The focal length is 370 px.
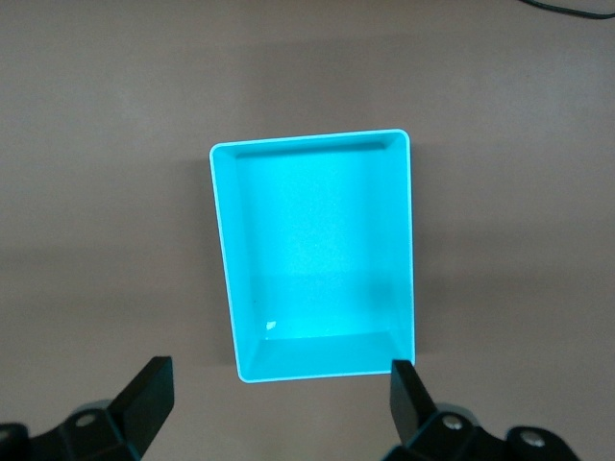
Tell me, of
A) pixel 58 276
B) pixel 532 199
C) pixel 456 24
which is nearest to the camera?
pixel 456 24

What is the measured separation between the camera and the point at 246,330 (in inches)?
20.76

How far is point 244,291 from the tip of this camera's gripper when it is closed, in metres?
0.38

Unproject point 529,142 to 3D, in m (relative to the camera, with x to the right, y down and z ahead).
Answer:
(0.318, -0.129, 0.533)

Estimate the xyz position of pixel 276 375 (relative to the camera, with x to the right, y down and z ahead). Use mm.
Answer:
(-45, 193, 500)

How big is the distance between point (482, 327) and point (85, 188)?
0.65 meters

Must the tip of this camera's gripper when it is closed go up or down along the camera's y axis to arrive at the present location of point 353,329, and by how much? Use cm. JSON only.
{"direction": "down", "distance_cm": 9.4}

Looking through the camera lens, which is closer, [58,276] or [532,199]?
[532,199]

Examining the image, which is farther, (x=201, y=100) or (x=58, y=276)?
(x=58, y=276)

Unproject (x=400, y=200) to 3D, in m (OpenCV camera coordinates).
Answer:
(0.116, -0.041, 0.478)

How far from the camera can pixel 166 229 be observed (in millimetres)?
567

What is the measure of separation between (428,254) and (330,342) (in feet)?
0.66

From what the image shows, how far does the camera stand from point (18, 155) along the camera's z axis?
1.798 ft

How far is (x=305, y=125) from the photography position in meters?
0.53

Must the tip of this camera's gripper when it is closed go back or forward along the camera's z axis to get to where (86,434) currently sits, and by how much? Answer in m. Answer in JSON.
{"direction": "back", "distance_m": 0.064}

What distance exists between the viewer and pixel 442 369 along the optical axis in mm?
602

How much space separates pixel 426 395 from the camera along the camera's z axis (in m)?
0.12

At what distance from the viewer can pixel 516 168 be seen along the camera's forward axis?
1.772 feet

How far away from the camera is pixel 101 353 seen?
60.9 cm

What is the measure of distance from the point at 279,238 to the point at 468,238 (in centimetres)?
28.6

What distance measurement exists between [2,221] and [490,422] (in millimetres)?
848

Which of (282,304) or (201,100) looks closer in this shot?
(201,100)

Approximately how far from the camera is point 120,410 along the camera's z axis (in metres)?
0.11

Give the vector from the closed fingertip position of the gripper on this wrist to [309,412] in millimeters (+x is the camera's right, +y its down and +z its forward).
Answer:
(11, 244, 459)

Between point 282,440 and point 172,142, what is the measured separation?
1.710 feet

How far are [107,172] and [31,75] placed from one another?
167mm

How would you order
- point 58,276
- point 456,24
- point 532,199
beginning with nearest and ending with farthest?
point 456,24, point 532,199, point 58,276
